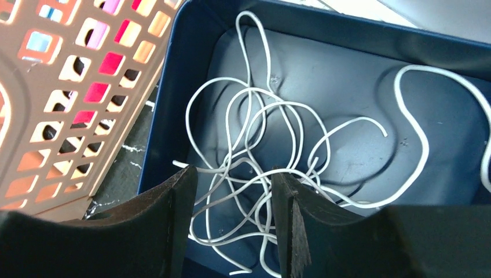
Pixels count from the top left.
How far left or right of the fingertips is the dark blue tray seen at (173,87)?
left 3.2 centimetres
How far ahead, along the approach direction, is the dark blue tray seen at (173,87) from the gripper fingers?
around 3.1 centimetres
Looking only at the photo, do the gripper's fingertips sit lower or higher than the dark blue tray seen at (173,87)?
lower
